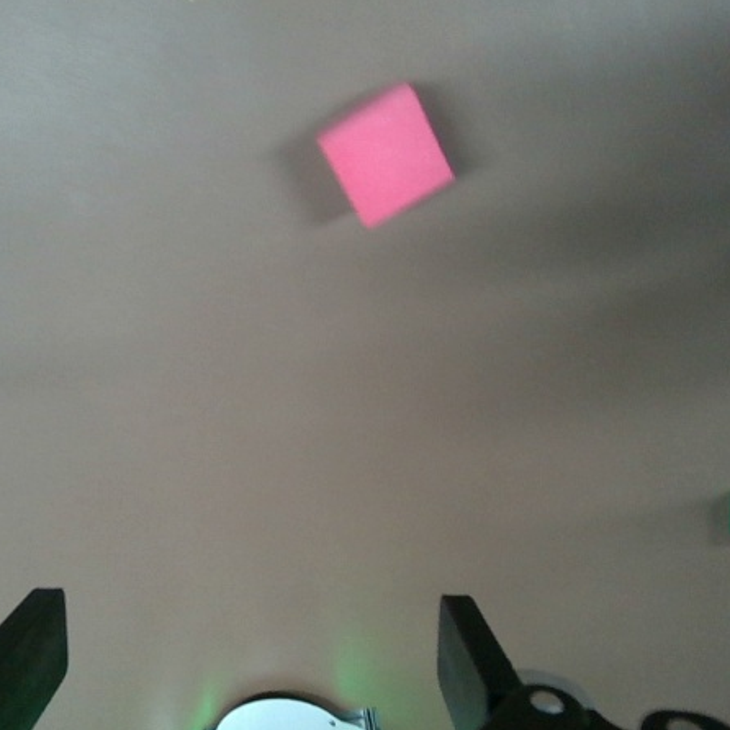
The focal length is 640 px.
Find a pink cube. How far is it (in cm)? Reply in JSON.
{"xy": [383, 154], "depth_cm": 37.3}
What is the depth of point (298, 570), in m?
0.591
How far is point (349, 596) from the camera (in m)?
0.605
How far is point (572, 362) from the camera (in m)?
0.491
